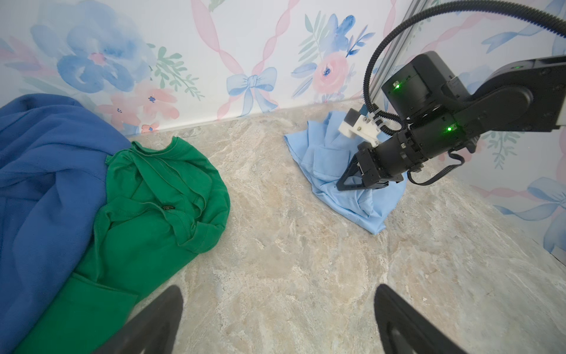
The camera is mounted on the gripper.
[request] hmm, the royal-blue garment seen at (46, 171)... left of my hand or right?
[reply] Left
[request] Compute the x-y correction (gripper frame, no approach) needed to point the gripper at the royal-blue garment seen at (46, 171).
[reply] Left 319 millimetres, down 25 millimetres
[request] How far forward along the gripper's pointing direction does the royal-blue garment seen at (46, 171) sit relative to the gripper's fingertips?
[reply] 193 millimetres
